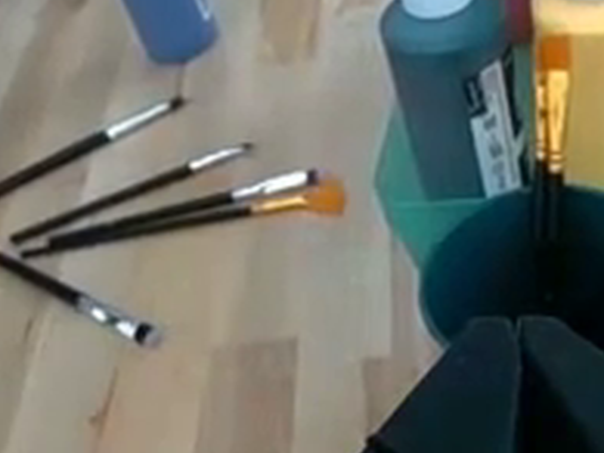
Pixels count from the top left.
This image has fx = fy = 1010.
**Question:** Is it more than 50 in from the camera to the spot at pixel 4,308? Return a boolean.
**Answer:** False

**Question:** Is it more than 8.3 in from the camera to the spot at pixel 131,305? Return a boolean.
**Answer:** True

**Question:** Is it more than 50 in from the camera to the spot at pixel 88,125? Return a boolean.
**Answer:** False

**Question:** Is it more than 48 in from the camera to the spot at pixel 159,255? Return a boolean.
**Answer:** False

